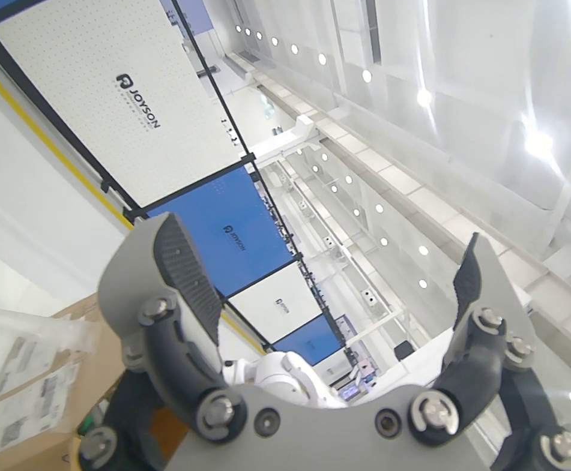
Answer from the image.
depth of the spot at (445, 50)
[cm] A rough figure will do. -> roughly 628 cm
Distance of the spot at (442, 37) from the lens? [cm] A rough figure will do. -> roughly 617 cm
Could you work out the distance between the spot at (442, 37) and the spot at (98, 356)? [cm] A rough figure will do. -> roughly 861 cm
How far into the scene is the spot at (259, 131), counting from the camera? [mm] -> roughly 14051 mm
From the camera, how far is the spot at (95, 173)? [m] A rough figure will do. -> roughly 2.43 m
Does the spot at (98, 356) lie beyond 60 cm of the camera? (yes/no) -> no
